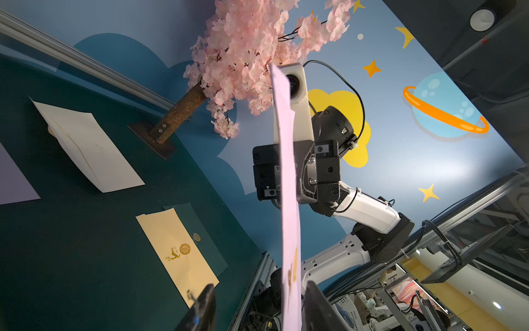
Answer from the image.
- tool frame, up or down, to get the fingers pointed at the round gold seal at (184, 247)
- Down.
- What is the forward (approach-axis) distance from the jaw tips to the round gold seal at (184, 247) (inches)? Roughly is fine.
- Approximately 11 inches.
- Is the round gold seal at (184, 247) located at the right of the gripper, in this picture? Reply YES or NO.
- NO
